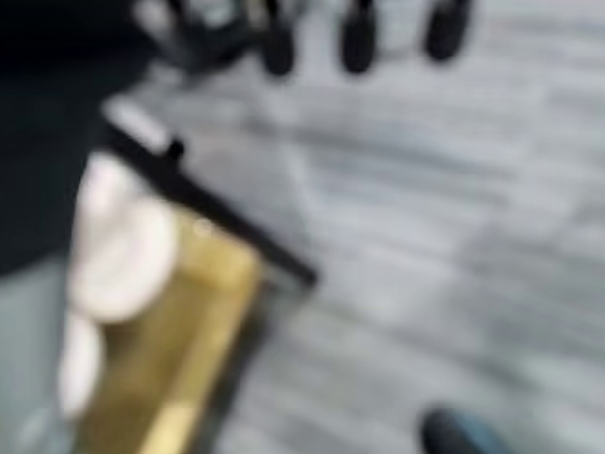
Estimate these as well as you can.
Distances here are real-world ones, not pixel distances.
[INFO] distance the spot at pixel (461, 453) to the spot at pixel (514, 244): 24.2 cm
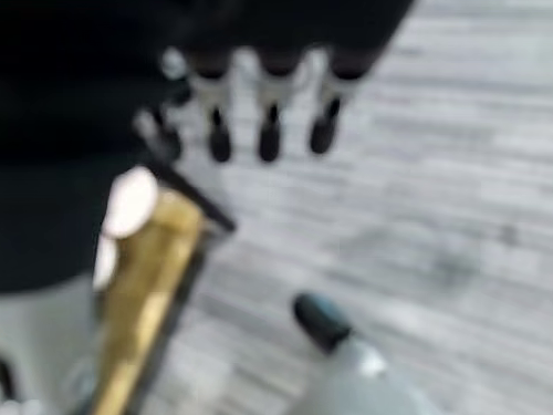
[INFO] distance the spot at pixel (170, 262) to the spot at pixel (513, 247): 61.2 cm
